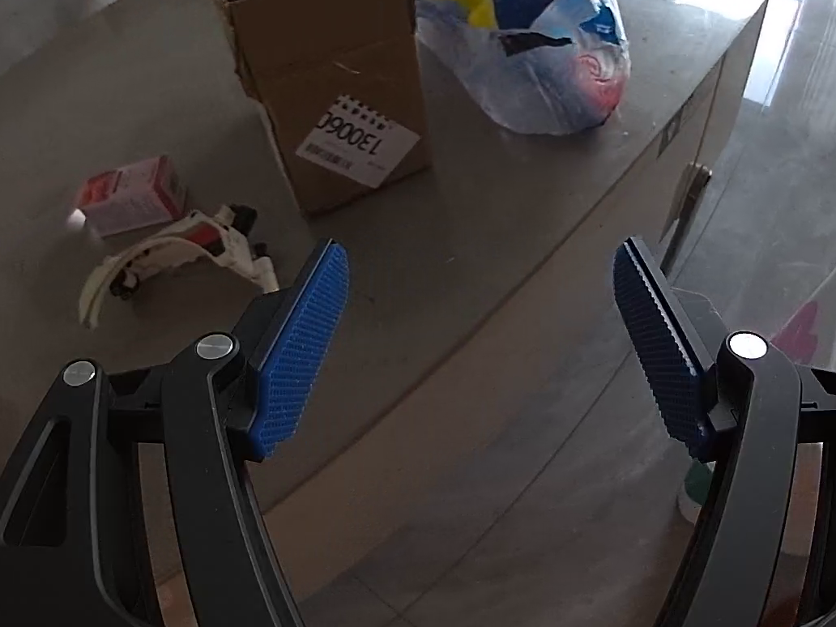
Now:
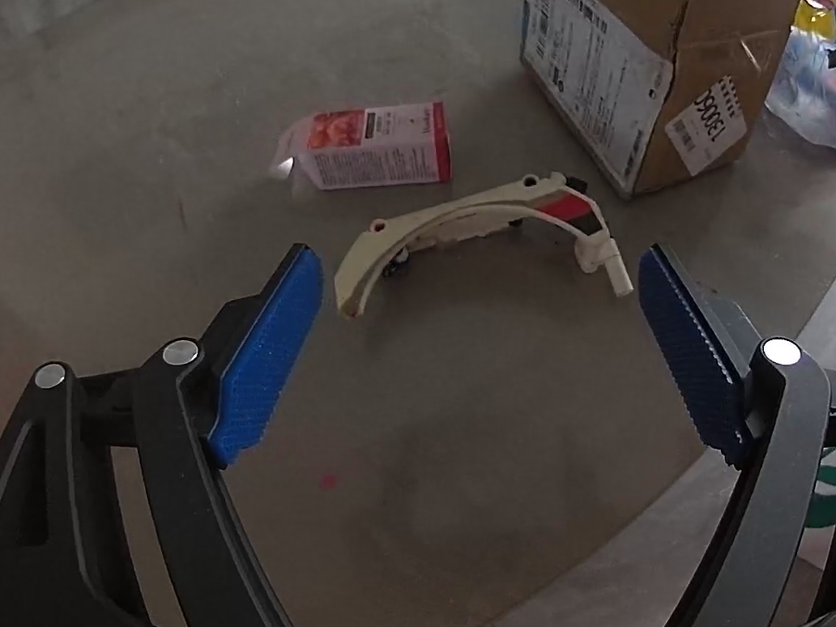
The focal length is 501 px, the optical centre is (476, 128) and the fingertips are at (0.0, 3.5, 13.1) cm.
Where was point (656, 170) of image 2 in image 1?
[320, 189]
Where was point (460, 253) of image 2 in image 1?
[176, 277]
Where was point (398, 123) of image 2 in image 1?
[133, 178]
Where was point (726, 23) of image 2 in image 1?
[304, 53]
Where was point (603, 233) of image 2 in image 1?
[232, 253]
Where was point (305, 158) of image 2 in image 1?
[85, 213]
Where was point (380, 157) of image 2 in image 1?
[124, 207]
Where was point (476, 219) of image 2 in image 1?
[170, 249]
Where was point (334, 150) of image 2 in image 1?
[94, 205]
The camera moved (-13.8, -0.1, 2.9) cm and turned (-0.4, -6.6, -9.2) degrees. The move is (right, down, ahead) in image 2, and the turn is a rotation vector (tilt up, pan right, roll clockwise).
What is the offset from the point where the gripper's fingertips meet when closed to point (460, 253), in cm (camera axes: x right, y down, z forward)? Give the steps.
Match in image 1: (176, 277)
Lens distortion: too large to triangulate
Depth: about 21.6 cm
Right of the camera = (x - centre x) * depth / focal length = (460 - 476) * 21.6 / 501 = -0.7 cm
Down from the camera = (y - centre y) * depth / focal length = (253 - 128) * 21.6 / 501 = 5.4 cm
From the fingertips = (right, down, depth) - fingertips = (-0.7, 5.4, 21.6) - (0.0, 3.5, 13.1) = (-0.7, 1.9, 8.5) cm
If I closed now, would that point be between the fingertips? no
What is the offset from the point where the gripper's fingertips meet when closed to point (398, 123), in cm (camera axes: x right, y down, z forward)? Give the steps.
Match in image 1: (133, 178)
Lens distortion: too large to triangulate
Depth: about 24.2 cm
Right of the camera = (x - centre x) * depth / focal length = (398 - 476) * 24.2 / 501 = -3.8 cm
Down from the camera = (y - centre y) * depth / focal length = (123 - 128) * 24.2 / 501 = -0.2 cm
From the fingertips = (right, down, depth) - fingertips = (-3.8, -0.2, 24.2) - (0.0, 3.5, 13.1) = (-3.8, -3.7, 11.1) cm
If I closed now, would that point be between the fingertips? no
